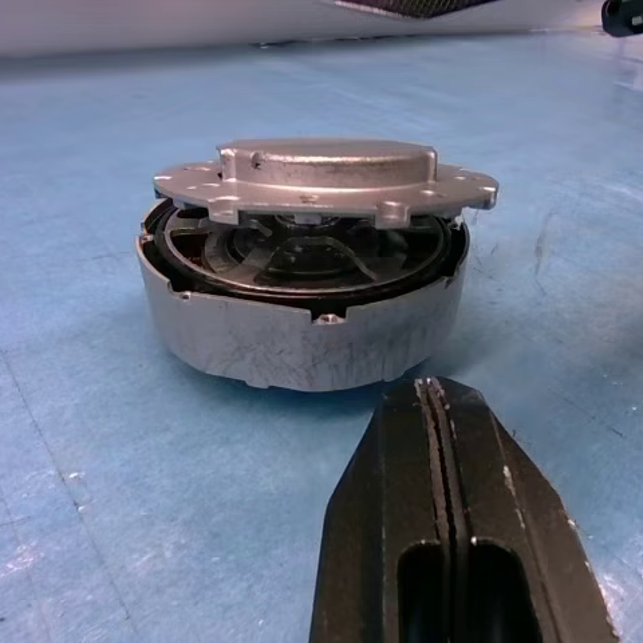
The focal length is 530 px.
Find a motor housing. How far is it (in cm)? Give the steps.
Location: (303, 322)
Endpoints: (139, 259), (465, 270)
Apparent size = sqrt((465 - 139)**2 + (270 - 259)**2) = 326 px
Actual size ~ 8.0 cm
Distance from the camera = focal length * actual size / apparent size = 530 * 8.0 / 326 = 13.0 cm
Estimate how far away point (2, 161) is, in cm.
28.6
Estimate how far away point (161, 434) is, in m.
0.136
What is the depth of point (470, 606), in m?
0.063
